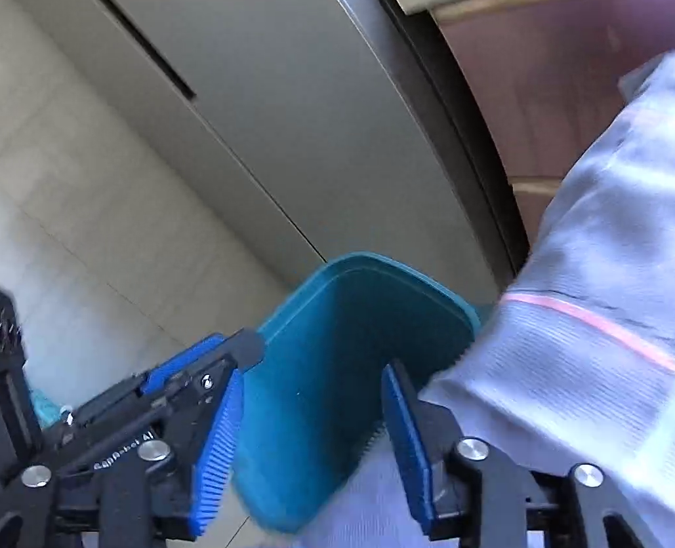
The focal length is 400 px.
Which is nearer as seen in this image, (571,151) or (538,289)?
(538,289)

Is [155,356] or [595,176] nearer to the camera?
[595,176]

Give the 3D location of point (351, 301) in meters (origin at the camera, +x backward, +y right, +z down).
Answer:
(-0.385, 0.014, 0.026)

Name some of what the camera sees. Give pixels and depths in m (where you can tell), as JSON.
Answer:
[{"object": "sack", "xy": [668, 347]}, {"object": "bin", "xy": [340, 347], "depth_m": 0.404}]

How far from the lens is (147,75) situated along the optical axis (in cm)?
76.2

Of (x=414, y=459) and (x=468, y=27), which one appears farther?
(x=468, y=27)

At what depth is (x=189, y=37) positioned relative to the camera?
0.611 m

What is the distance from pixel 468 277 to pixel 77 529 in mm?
793

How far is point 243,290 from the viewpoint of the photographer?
1.323m

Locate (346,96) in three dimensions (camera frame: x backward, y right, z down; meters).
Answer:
(-0.570, 0.016, -0.268)

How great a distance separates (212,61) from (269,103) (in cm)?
13.8

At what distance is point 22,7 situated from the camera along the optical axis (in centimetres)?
72.7

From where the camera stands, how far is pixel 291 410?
1.274 ft

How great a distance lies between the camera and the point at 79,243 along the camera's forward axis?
3.164 feet

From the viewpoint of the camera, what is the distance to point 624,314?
136 millimetres

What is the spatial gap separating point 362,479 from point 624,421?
112 millimetres

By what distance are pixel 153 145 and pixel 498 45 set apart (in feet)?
3.213

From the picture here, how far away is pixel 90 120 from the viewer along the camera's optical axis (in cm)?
95.3
